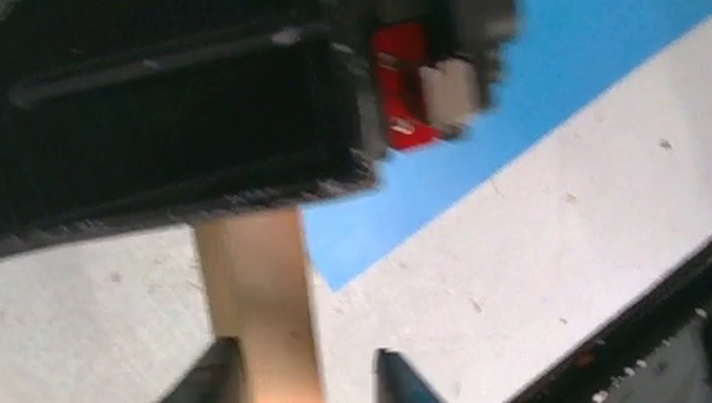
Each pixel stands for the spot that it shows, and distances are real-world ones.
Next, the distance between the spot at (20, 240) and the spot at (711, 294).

About 34.5 cm.

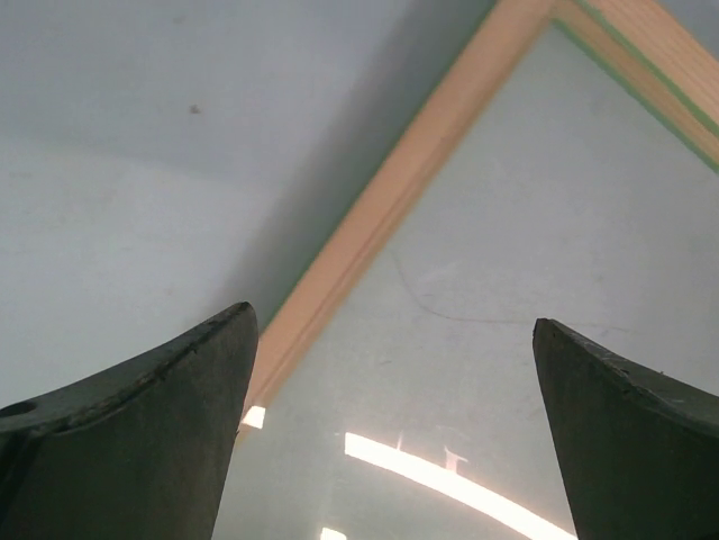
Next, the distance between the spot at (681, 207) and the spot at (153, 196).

About 24.2 cm.

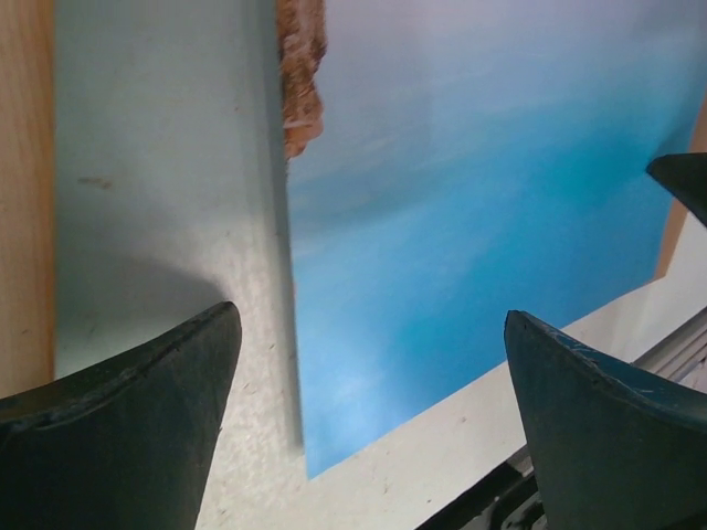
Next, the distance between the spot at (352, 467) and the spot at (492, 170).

About 15.1 cm.

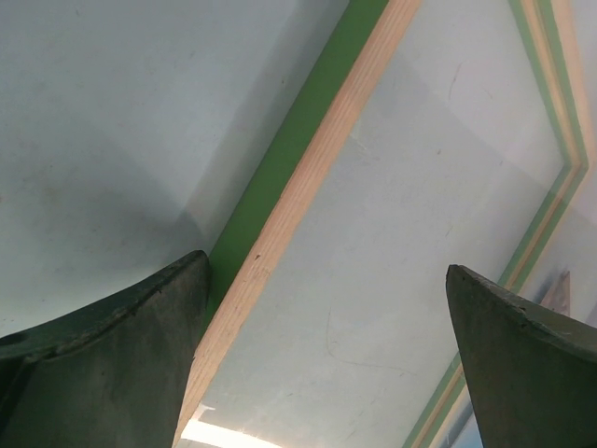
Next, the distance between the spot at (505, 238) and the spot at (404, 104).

About 21.5 cm.

